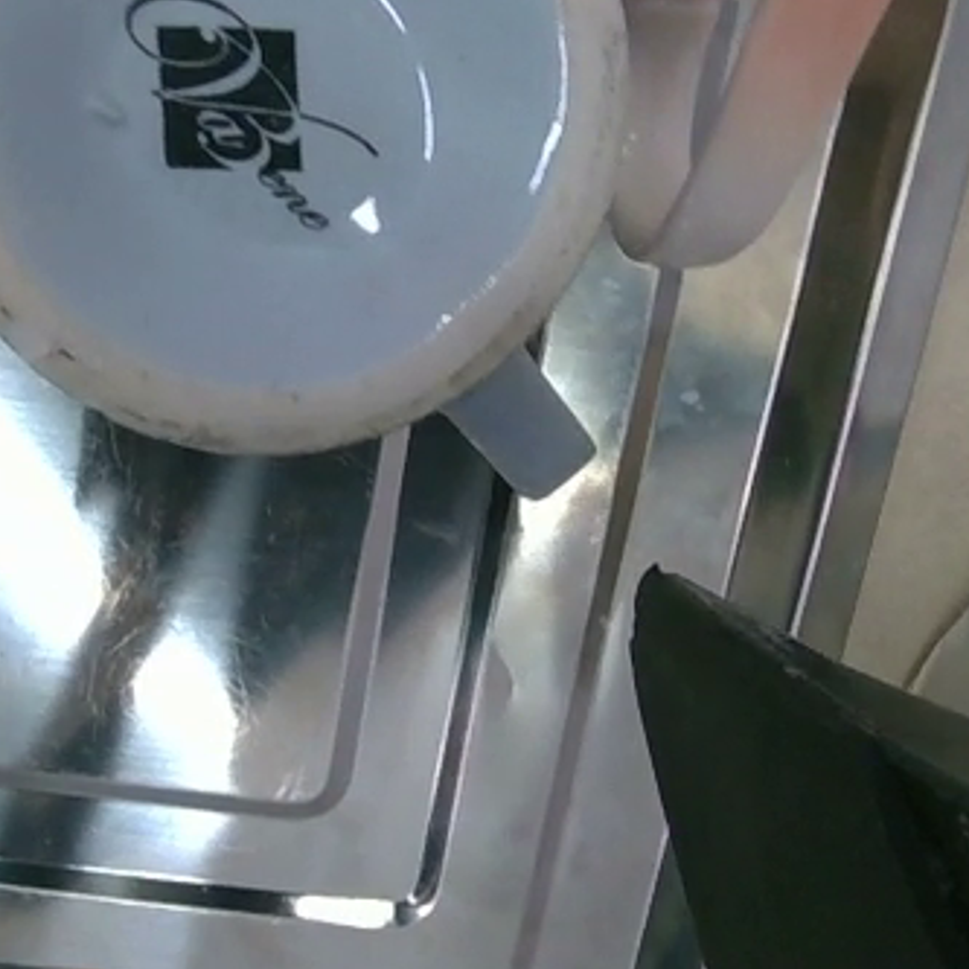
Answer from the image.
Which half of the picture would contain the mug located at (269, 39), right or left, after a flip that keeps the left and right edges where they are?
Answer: left
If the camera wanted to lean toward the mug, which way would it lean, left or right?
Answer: left
